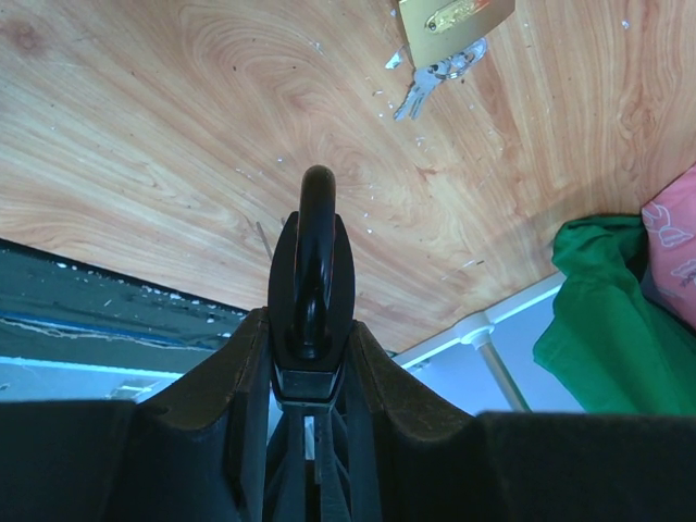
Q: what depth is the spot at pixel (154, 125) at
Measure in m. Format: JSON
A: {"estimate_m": 0.228}
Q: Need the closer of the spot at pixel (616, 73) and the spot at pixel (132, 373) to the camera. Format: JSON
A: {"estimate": "spot at pixel (616, 73)"}
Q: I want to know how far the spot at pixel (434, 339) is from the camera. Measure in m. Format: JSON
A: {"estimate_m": 0.755}
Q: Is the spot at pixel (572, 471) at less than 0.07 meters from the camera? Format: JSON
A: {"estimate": true}
